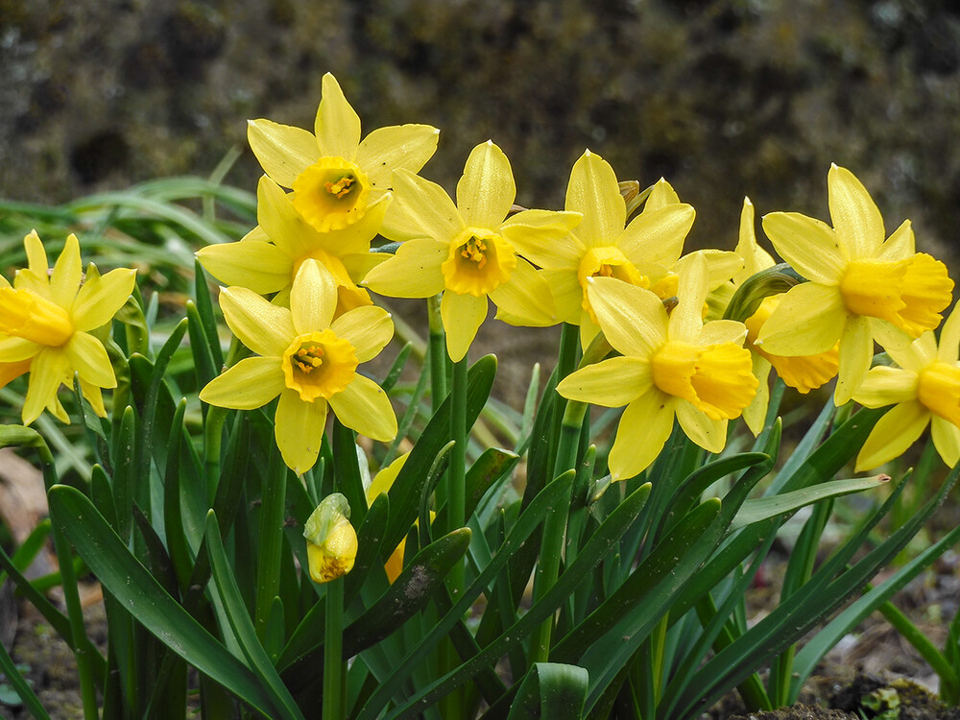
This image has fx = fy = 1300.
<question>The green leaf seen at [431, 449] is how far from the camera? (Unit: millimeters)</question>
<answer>Roughly 376 millimeters.</answer>
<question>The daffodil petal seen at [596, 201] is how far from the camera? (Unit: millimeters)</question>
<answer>Roughly 348 millimeters.</answer>
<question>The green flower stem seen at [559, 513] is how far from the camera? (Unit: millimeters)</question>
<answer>Roughly 358 millimeters.</answer>
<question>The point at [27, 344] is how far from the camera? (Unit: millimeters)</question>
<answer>Roughly 366 millimeters.</answer>
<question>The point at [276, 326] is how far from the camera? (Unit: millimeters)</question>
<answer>Roughly 340 millimeters.</answer>
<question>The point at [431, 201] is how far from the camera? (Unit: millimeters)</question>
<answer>Roughly 341 millimeters.</answer>
